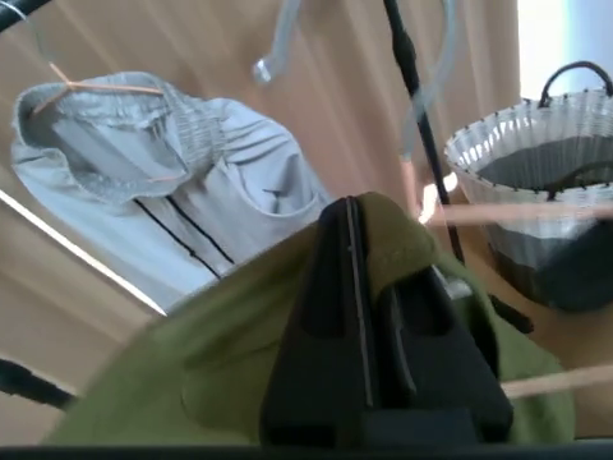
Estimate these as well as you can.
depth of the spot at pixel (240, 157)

roughly 0.420 metres

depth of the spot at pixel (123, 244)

roughly 0.642 metres

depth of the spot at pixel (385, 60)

roughly 1.086 metres

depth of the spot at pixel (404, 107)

roughly 1.206 metres

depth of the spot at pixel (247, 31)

roughly 0.845 metres

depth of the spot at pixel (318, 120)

roughly 1.052 metres

